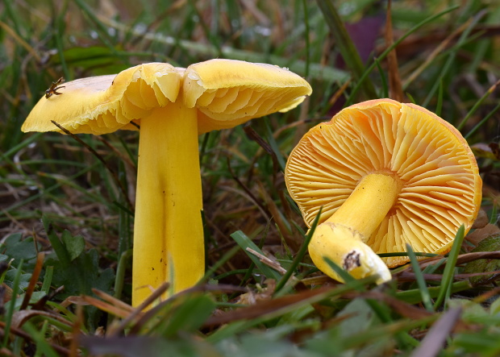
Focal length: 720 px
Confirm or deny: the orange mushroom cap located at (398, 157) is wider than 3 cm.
yes
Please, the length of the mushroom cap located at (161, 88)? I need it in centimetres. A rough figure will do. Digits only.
6
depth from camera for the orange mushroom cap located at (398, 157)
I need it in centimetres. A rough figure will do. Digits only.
17
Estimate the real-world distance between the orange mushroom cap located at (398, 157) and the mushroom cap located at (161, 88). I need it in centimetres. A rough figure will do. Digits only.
6
